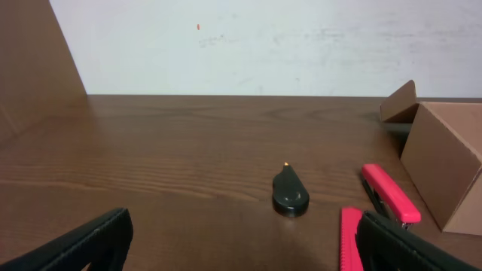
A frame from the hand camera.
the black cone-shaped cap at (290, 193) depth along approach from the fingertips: 17.6 centimeters
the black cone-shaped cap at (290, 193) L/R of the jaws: right
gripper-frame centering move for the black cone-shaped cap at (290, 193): 6.0 centimeters right, 13.1 centimeters down
